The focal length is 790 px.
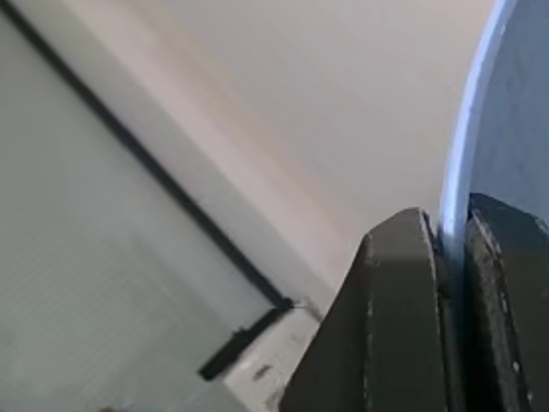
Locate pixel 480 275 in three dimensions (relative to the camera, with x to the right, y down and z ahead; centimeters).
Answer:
(2.0, 0.7, 7.7)

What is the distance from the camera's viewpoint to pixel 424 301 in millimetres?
72

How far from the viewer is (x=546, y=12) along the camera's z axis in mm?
113

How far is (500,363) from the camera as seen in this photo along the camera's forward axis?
2.65 inches

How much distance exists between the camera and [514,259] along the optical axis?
0.075 m

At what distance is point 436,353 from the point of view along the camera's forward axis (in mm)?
67

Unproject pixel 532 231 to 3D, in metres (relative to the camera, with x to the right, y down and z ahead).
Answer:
(0.026, 0.003, 0.079)

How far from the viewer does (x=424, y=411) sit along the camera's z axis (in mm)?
63

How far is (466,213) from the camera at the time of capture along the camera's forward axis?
3.37 inches

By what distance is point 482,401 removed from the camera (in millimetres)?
69

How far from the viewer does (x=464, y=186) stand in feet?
0.285
